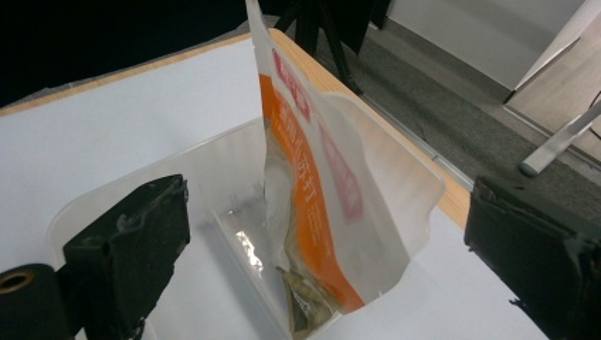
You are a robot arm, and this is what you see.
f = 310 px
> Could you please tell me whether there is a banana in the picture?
No, there is no banana in view.
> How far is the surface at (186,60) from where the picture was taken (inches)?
16.6in
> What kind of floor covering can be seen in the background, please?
The floor has a grey carpet-like covering.
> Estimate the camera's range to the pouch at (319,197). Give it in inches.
5.9in
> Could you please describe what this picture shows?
A white and orange plastic pouch stands in a translucent plastic container on a white-topped table, with dark gripper fingers on either side of the view.
